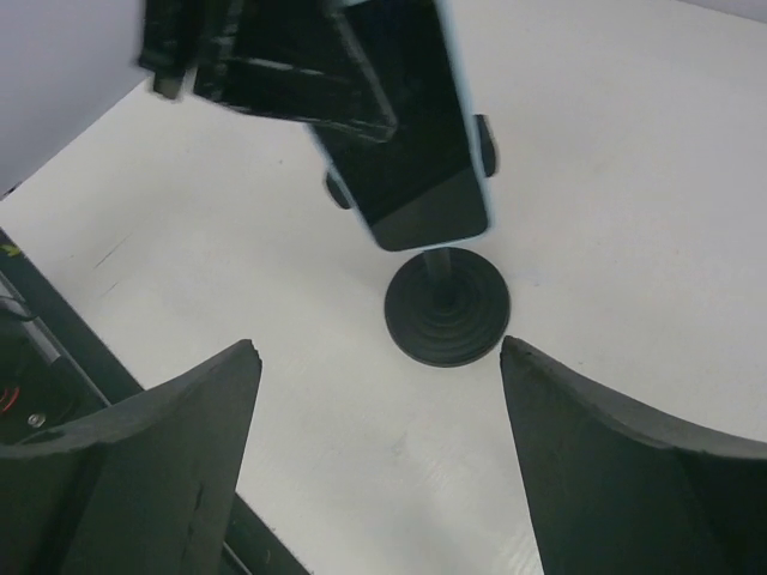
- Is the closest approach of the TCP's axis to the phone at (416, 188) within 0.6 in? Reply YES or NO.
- NO.
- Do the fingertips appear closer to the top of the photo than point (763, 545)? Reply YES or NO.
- YES.
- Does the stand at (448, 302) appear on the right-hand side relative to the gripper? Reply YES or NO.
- YES.
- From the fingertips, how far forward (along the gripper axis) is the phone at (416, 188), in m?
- 0.120 m along the approach axis.
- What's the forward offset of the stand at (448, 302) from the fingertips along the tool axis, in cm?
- Close to 16.8 cm.
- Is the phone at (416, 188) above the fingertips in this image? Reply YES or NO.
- YES.
